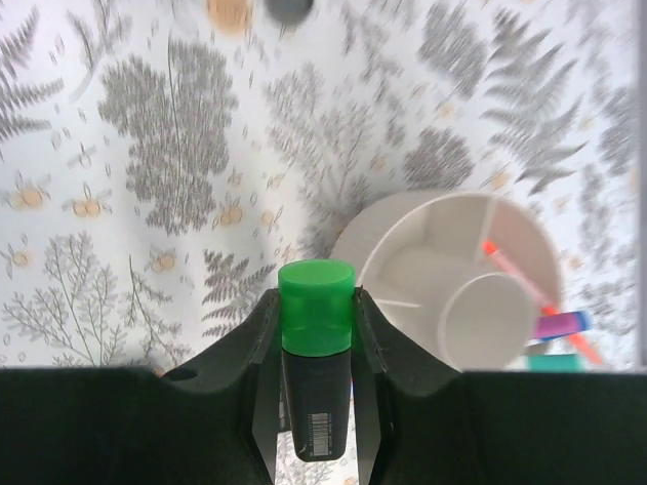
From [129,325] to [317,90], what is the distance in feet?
0.725

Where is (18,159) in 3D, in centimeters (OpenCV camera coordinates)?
(-19.8, -5.4, 26.0)

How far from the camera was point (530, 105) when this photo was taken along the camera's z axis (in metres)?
0.344

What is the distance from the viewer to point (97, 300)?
0.933ft

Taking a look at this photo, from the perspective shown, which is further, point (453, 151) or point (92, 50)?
point (453, 151)

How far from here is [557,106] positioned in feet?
1.152

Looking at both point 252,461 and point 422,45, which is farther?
point 422,45

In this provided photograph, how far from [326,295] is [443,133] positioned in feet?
0.807

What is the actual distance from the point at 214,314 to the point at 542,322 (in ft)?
0.741

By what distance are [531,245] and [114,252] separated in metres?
0.286

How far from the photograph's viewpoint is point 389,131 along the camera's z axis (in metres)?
0.317

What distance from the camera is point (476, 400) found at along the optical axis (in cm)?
3.4

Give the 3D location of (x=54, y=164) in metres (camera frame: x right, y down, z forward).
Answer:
(-0.178, -0.052, 0.265)

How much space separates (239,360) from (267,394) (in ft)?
0.040

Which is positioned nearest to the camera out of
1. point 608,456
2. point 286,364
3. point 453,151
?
point 608,456

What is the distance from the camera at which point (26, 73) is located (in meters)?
0.254

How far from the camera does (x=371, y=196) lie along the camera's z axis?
32.2 centimetres

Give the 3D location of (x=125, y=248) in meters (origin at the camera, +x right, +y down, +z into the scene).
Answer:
(-0.140, 0.004, 0.284)

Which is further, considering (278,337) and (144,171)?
(144,171)

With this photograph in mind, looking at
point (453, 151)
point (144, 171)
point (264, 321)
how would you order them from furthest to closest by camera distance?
point (453, 151), point (144, 171), point (264, 321)

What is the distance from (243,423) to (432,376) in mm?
33

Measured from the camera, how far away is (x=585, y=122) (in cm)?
36.1

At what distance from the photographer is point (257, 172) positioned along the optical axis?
0.298 m
